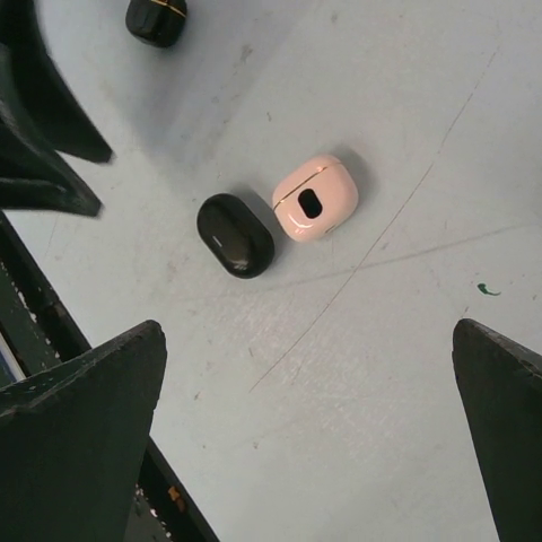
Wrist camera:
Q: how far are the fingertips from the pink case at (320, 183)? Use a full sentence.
The gap between the jaw tips and the pink case at (320, 183) is about 0.161 m.

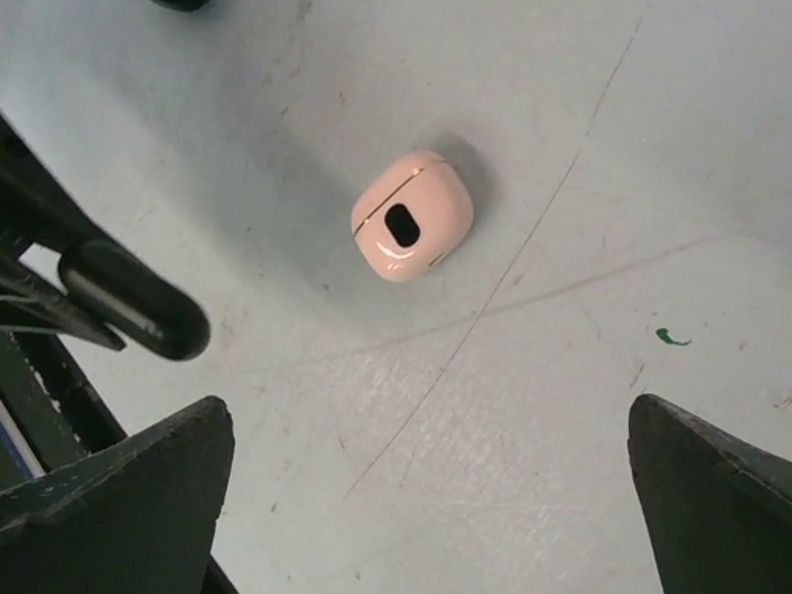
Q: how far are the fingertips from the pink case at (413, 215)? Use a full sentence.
The gap between the jaw tips and the pink case at (413, 215) is about 0.140 m.

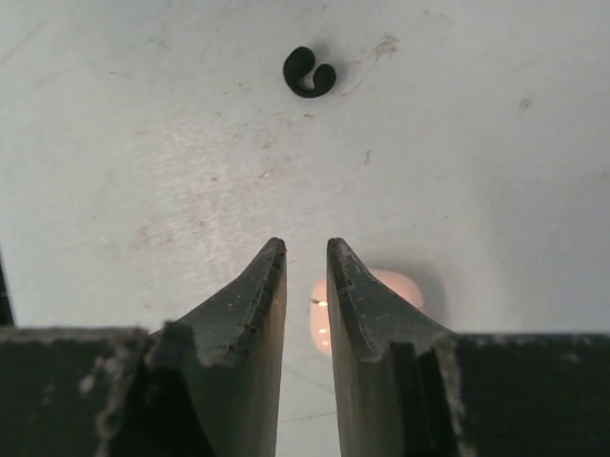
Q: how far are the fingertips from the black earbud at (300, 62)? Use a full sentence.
The gap between the jaw tips and the black earbud at (300, 62) is about 0.121 m.

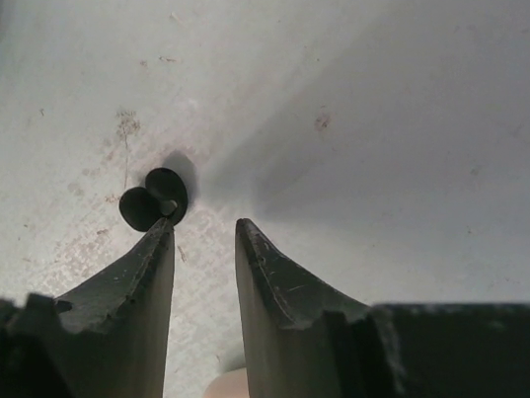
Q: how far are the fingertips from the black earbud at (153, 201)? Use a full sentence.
The gap between the jaw tips and the black earbud at (153, 201) is about 0.024 m.

